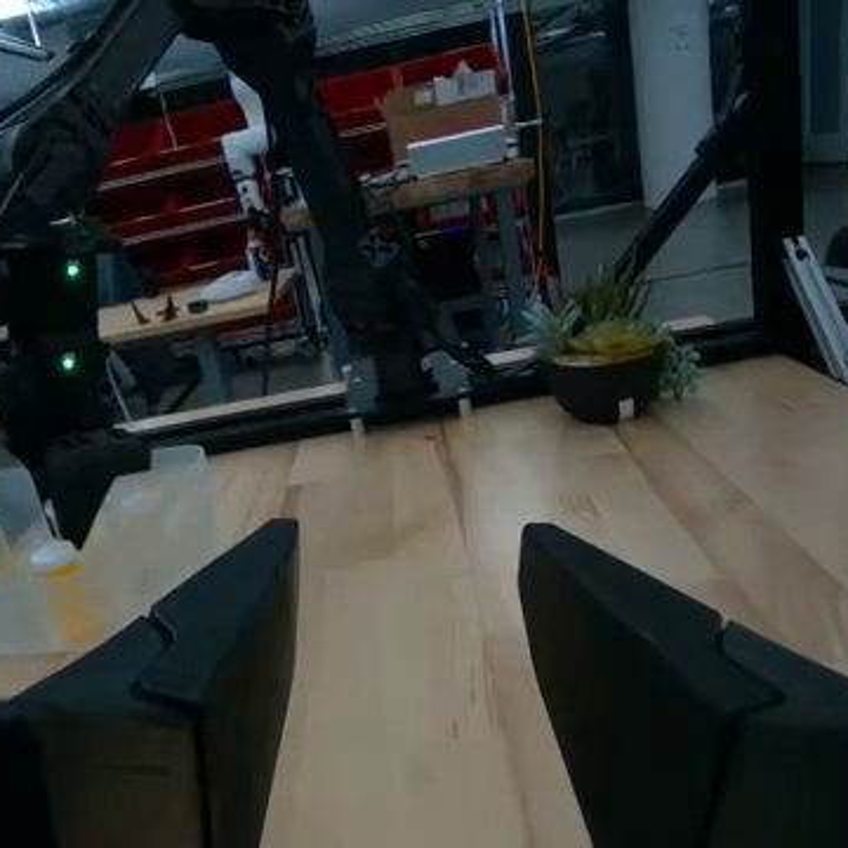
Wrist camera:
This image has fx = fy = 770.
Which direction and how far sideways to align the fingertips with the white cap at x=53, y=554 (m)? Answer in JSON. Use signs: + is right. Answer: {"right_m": -0.195}
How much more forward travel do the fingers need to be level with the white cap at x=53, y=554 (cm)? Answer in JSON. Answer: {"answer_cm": 31.4}
